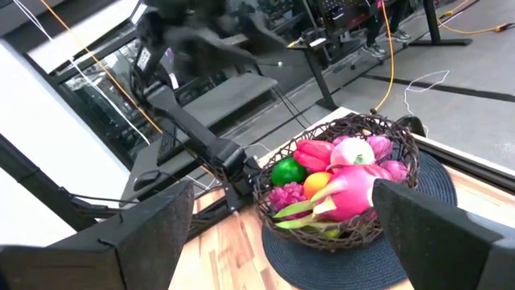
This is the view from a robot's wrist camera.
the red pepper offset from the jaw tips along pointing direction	0.369 m
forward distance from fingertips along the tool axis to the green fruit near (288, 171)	0.380 m
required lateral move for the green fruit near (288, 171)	right
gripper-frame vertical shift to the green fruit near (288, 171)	0.182 m down
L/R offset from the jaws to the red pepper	0.083 m to the right
